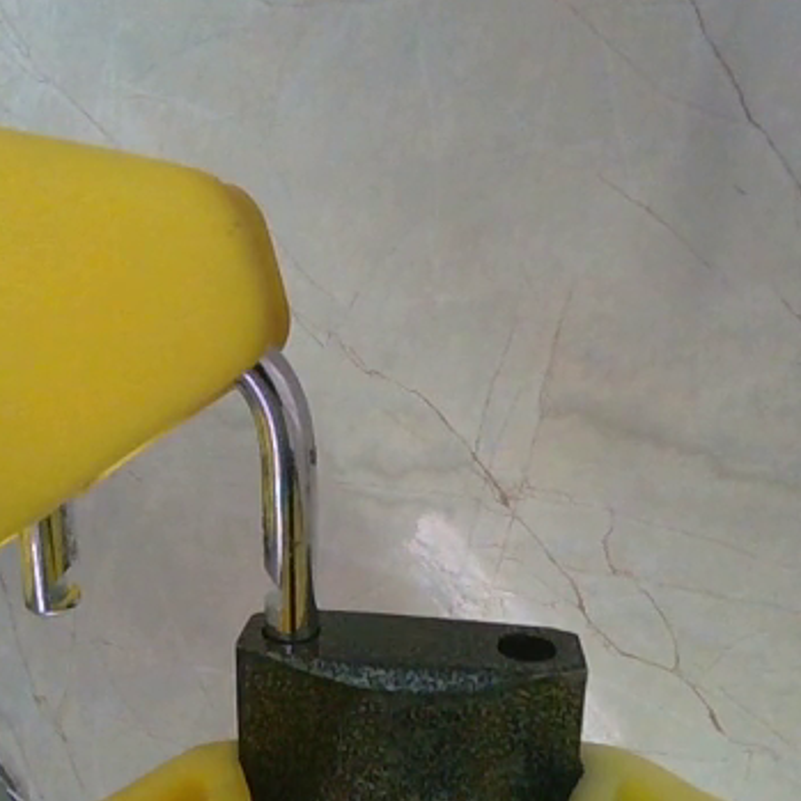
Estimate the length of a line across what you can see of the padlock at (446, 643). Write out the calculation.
Physical size: about 3.1 cm
Endpoints: (237, 642), (579, 645)
Size in the image = sqrt((579 - 237)^2 + (645 - 642)^2) = 342 px
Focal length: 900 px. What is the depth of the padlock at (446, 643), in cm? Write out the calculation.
Distance from the camera = focal length * physical size / size in the image = 900 * 3.1 / 342 = 8.2 cm
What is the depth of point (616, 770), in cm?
8.3
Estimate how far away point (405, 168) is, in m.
0.165
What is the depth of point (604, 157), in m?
0.148
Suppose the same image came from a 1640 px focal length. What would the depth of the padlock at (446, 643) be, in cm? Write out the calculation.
Distance from the camera = focal length * physical size / size in the image = 1640 * 3.1 / 342 = 14.9 cm
